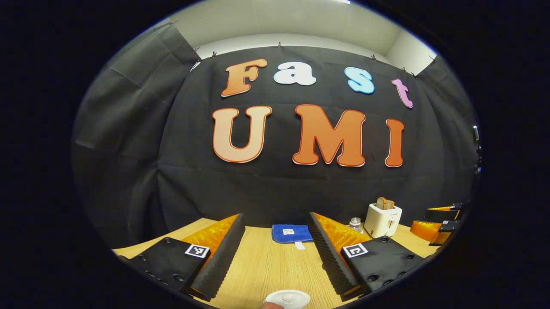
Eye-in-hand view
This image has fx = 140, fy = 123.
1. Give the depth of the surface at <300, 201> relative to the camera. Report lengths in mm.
589 mm
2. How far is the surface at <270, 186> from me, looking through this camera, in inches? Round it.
24 in
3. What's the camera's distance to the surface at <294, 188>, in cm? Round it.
59 cm
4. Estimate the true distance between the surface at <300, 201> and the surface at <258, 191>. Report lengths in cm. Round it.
20 cm
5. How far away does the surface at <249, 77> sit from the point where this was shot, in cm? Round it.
66 cm
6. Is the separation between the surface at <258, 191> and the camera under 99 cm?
yes
